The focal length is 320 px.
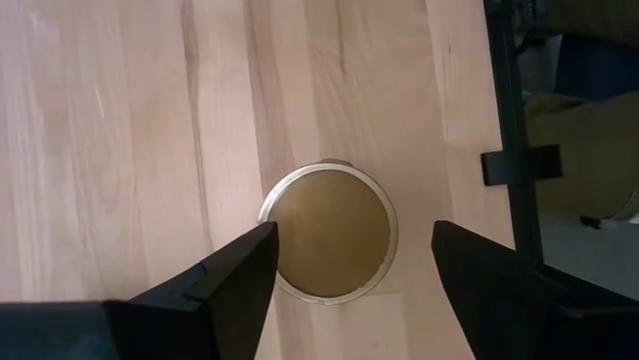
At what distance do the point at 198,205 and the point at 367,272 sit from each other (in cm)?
15.7

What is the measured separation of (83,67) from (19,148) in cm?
7.7

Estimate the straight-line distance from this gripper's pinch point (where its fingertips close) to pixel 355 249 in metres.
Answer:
0.020

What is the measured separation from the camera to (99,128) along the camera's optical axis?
240 millimetres

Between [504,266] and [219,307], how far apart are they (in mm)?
62

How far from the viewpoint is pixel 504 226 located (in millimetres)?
237

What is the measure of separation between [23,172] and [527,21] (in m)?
0.391

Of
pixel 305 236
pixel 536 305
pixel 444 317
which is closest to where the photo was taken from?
pixel 536 305

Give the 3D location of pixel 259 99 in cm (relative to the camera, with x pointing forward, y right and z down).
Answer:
(24.1, -4.7, -6.2)

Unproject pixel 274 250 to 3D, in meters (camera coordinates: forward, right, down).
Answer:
(0.107, -0.016, 0.022)

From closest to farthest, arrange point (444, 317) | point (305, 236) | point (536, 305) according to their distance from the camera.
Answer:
point (536, 305) < point (305, 236) < point (444, 317)

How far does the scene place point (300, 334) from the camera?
236mm

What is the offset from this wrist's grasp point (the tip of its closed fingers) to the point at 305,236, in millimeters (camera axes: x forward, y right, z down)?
(18, -17, 2)

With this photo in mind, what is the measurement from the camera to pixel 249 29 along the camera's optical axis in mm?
243

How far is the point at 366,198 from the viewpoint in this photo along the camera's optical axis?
12.8cm

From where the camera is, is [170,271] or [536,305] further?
[170,271]

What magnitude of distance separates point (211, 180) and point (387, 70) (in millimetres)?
155

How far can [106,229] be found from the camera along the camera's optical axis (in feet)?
0.780

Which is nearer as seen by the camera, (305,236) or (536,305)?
(536,305)

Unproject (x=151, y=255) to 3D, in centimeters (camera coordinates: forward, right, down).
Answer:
(23.7, -12.6, 5.3)

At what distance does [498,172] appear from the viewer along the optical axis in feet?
0.766

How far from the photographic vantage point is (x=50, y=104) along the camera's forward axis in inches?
9.48

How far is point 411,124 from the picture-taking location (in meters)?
0.241

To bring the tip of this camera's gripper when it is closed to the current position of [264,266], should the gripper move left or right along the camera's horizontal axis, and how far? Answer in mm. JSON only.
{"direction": "left", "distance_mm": 27}

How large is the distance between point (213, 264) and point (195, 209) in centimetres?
17.9

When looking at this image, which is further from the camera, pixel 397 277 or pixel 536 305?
pixel 397 277

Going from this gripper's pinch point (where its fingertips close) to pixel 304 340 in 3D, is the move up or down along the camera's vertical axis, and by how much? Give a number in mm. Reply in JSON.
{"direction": "down", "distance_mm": 96}
